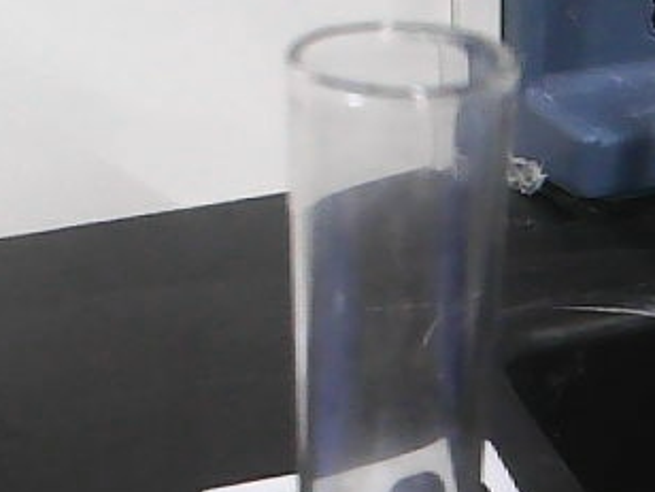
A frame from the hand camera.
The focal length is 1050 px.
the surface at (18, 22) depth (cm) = 56.7
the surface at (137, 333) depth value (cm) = 49.6
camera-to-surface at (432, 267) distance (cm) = 8.9
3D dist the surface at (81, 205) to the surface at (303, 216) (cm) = 54.1
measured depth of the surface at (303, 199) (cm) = 9.1
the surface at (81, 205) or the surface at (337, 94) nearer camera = surface at (337, 94)
